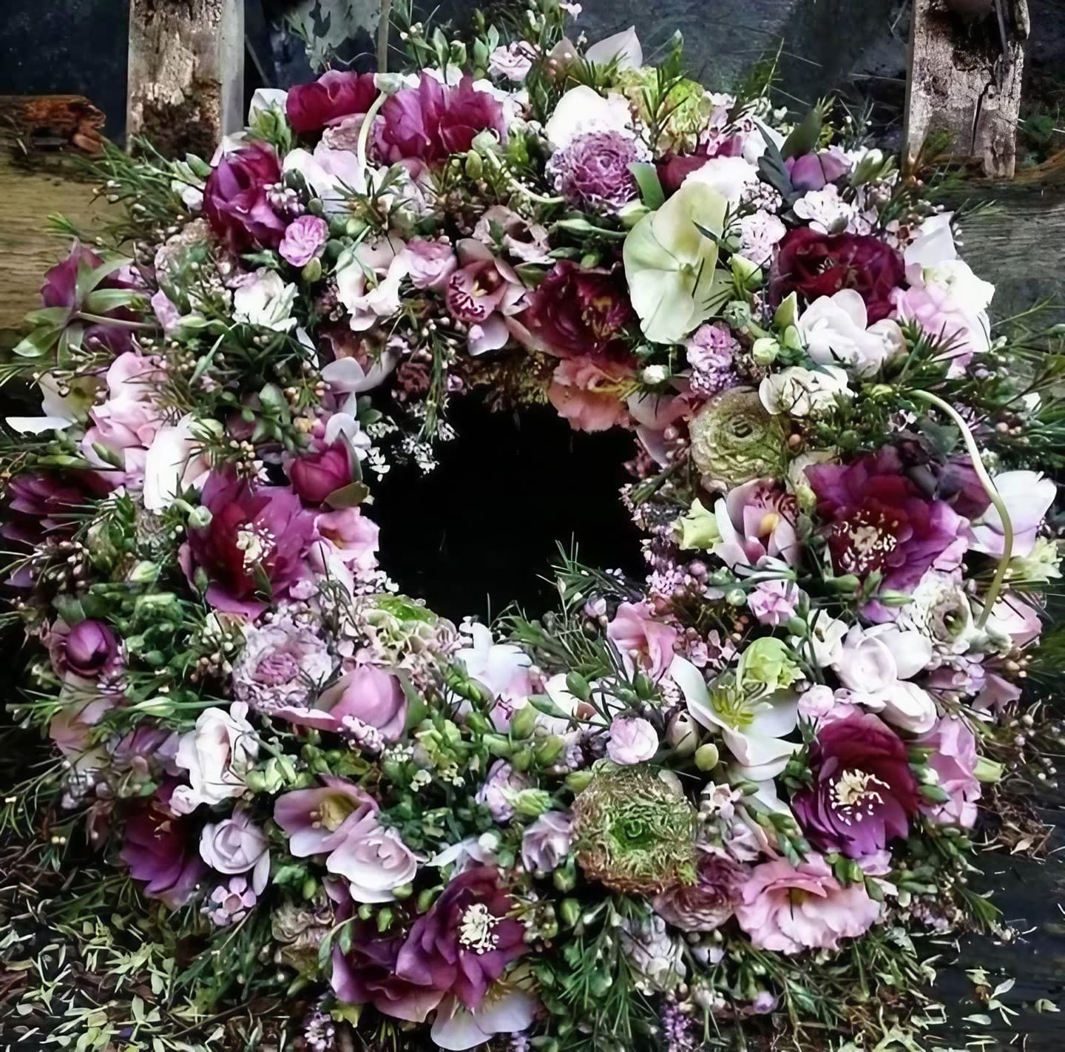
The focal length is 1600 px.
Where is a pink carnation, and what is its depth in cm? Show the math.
Position in the image: (802, 907)
Opposite edges: (738, 904), (878, 911)
Size in pixels = √((878 − 738)² + (911 − 904)²) = 140 px
True size ≈ 6.1 cm
Distance = focal length × true size / size in pixels = 1600 × 6.1 / 140 = 69.7 cm
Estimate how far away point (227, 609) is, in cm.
71.9
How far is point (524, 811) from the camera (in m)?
0.693
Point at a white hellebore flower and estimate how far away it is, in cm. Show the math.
Position in the image: (675, 262)
Opposite edges: (656, 341), (694, 183)
Size in pixels = √((694 − 656)² + (341 − 183)²) = 163 px
True size ≈ 7.5 cm
Distance = focal length × true size / size in pixels = 1600 × 7.5 / 163 = 73.6 cm
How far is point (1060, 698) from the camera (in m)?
0.775
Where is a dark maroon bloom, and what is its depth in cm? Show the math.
Position in the image: (883, 521)
Opposite edges: (806, 470), (955, 564)
Size in pixels = √((955 − 806)² + (564 − 470)²) = 176 px
True size ≈ 7.8 cm
Distance = focal length × true size / size in pixels = 1600 × 7.8 / 176 = 70.9 cm
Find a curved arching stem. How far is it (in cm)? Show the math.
Position in the image: (989, 493)
Opposite edges: (936, 395), (985, 623)
Size in pixels = √((985 − 936)² + (623 − 395)²) = 233 px
True size ≈ 9.9 cm
Distance = focal length × true size / size in pixels = 1600 × 9.9 / 233 = 68.0 cm
